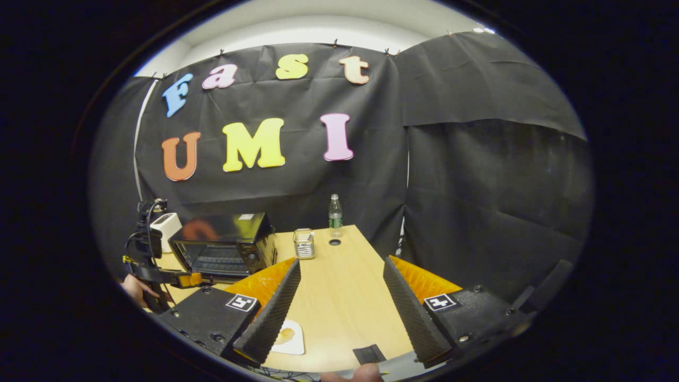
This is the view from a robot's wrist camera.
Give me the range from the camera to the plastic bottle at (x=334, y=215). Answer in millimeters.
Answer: 781
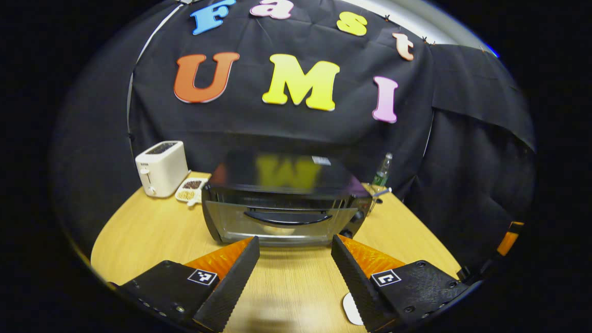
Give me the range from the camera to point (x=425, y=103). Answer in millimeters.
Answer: 662
